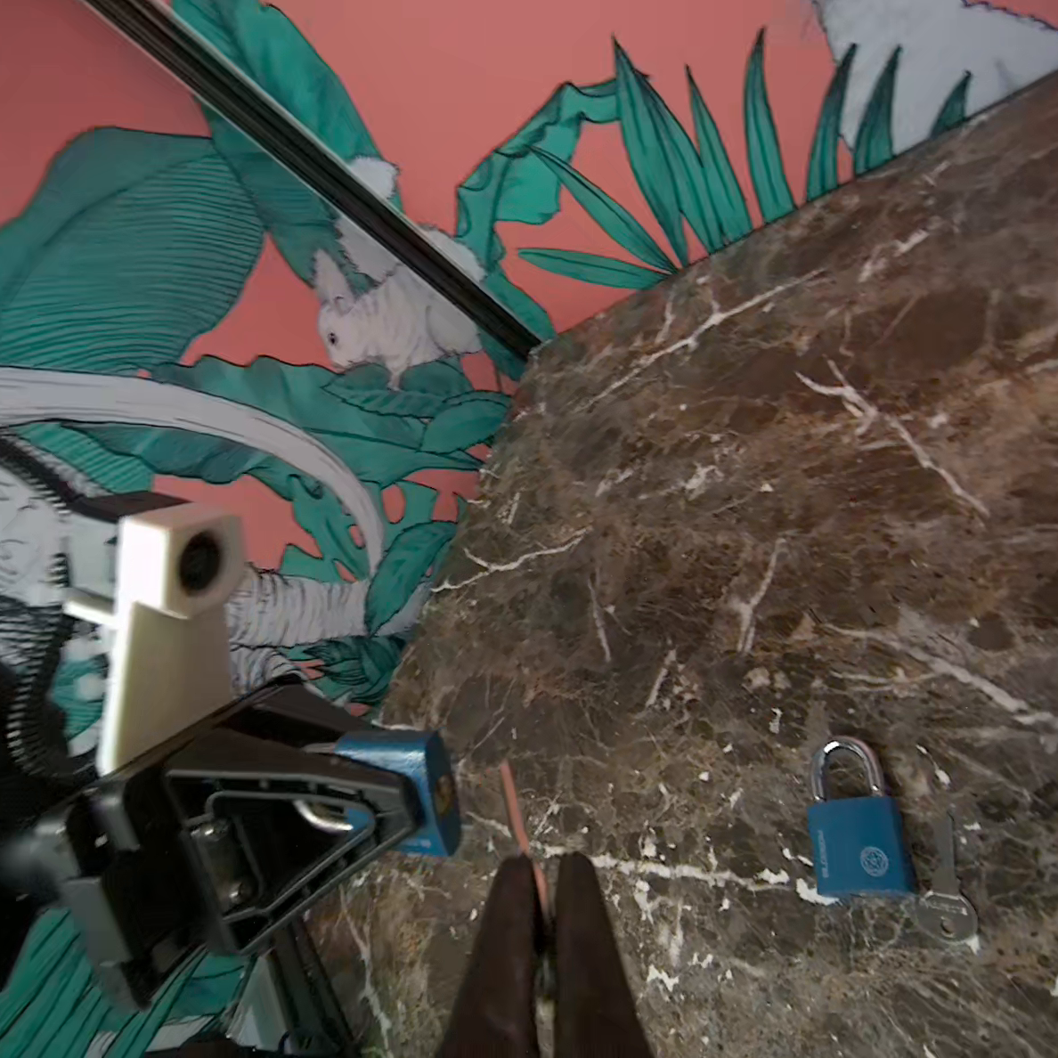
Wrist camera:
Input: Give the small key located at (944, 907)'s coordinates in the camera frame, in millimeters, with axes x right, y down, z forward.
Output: (156, 130, 229)
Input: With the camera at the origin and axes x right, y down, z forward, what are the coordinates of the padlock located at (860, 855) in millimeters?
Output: (133, 120, 246)
